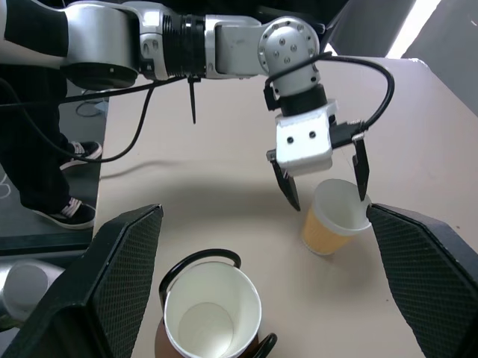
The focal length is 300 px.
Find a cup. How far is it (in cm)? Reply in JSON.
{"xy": [329, 234], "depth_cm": 33.8}
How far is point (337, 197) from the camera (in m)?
0.359
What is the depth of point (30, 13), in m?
0.230
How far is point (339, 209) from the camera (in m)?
0.359
